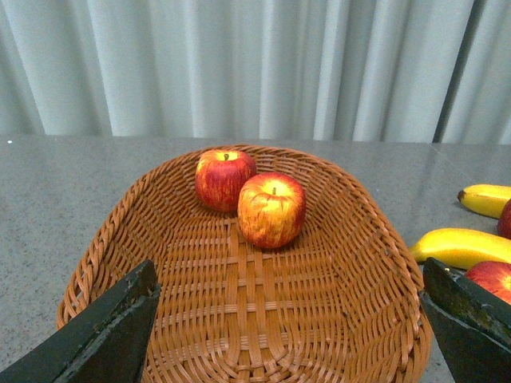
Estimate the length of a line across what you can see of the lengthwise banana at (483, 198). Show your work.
Physical span: about 3.8 cm
Edges: (482, 213), (485, 184)
Span in pixels = sqrt((485 - 482)^2 + (213 - 184)^2) = 29 px
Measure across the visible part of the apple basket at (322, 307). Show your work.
Physical span: about 24.0 cm
Edges: (78, 264), (415, 263)
Span in pixels = sqrt((415 - 78)^2 + (264 - 263)^2) = 337 px
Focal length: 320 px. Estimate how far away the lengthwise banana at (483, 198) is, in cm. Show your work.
Depth = focal length * physical span / span in pixels = 320 * 3.8 / 29 = 41.9 cm
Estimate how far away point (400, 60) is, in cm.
59.1
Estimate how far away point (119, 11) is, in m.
0.53
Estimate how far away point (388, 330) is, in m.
0.20
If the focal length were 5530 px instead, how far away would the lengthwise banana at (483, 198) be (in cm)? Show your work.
Depth = focal length * physical span / span in pixels = 5530 * 3.8 / 29 = 724.6 cm
